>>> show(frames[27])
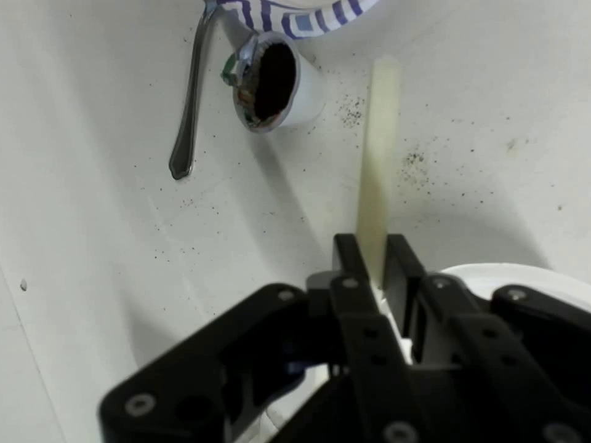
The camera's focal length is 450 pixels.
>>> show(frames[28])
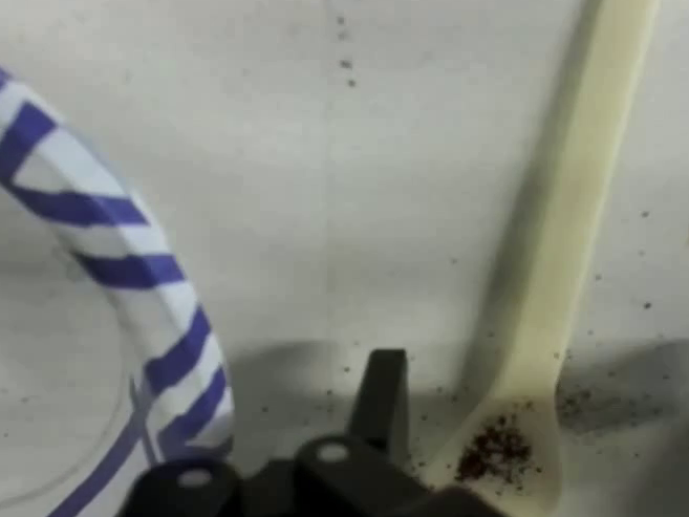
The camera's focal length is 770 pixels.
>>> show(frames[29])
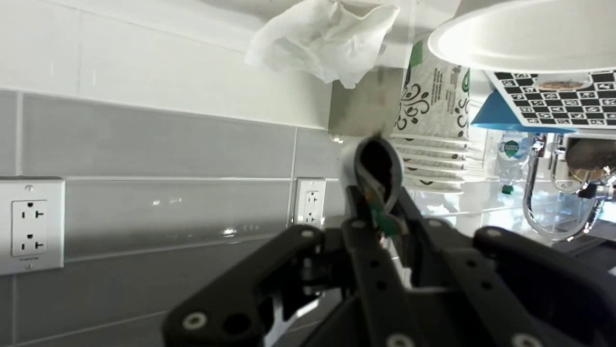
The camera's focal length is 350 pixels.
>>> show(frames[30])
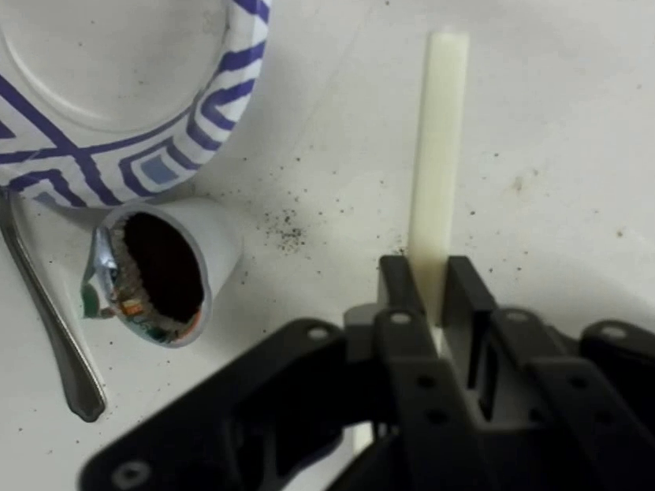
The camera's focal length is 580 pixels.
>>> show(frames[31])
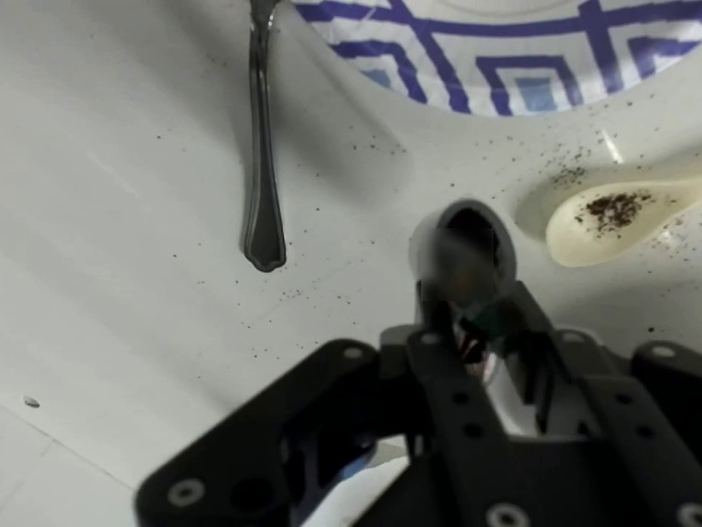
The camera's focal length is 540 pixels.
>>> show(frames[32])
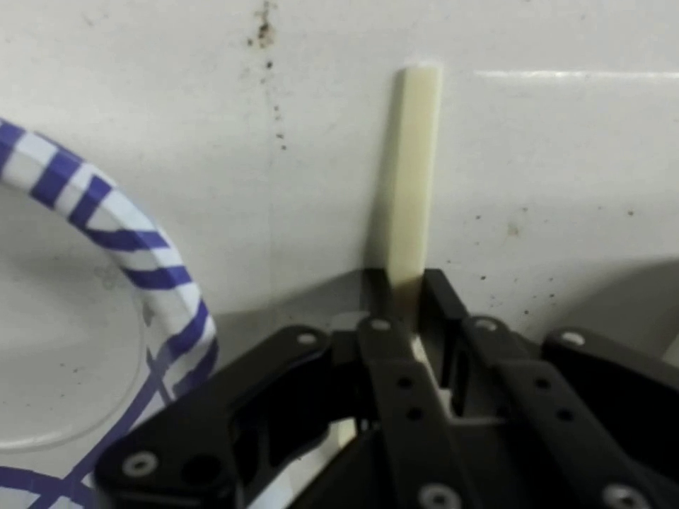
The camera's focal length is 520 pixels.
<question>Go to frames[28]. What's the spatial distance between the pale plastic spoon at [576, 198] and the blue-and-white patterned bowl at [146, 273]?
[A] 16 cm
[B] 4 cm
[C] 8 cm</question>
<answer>C</answer>
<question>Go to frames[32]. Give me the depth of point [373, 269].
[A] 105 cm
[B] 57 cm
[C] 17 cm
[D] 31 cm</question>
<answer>C</answer>
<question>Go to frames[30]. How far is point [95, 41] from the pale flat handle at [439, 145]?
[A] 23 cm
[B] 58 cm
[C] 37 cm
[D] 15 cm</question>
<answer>D</answer>
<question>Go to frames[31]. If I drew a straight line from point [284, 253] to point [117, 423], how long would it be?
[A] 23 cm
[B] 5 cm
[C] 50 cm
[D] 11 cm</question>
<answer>A</answer>
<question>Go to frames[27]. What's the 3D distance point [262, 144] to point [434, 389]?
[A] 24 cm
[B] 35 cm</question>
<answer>A</answer>
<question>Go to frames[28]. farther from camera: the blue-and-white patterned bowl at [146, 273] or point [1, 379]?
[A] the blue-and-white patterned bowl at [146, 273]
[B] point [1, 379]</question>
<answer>B</answer>
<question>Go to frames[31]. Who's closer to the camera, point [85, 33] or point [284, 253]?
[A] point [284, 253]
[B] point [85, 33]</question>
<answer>B</answer>
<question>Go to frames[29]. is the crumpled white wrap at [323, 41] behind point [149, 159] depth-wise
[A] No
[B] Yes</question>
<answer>A</answer>
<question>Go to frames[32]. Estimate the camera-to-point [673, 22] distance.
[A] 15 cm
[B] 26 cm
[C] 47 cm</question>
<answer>A</answer>
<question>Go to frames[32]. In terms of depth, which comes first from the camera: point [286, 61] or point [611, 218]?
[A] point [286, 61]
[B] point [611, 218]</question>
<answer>A</answer>
